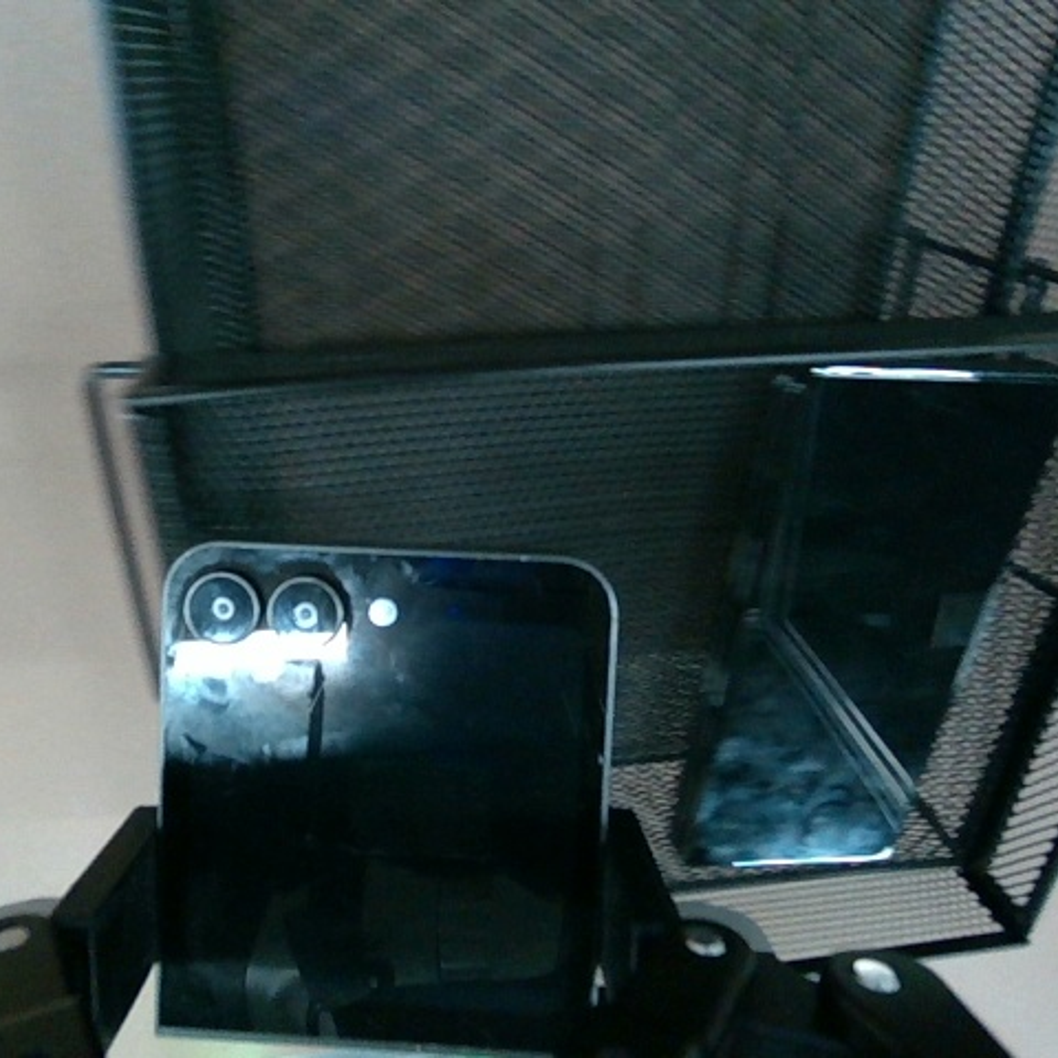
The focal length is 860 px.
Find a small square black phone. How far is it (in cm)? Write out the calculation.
Pixel: (378, 796)
Opposite edges: (161, 787), (608, 808)
Size in pixels = √((608 − 161)² + (808 − 787)²) = 447 px
Actual size ≈ 7.5 cm
Depth = focal length × actual size ÷ size in pixels = 860 × 7.5 ÷ 447 = 14.4 cm
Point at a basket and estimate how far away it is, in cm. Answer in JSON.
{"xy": [574, 364], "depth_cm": 16.6}
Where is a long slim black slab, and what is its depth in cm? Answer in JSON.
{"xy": [860, 638], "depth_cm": 22.1}
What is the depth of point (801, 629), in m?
0.218
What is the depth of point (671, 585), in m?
0.213
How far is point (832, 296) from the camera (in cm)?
32.1
